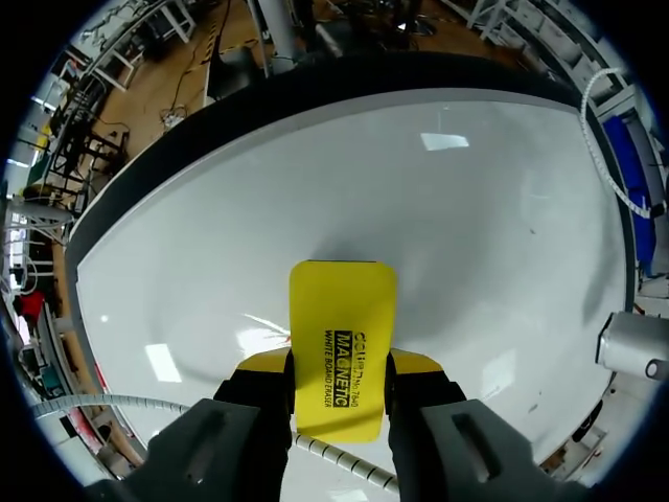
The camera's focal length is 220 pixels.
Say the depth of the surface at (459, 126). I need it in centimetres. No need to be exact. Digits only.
13
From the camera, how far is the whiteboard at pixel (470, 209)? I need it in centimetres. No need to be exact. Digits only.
13
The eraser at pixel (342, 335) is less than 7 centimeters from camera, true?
no
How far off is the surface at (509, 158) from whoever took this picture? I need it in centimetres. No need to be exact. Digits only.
13
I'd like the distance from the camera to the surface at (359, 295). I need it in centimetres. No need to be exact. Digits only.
9
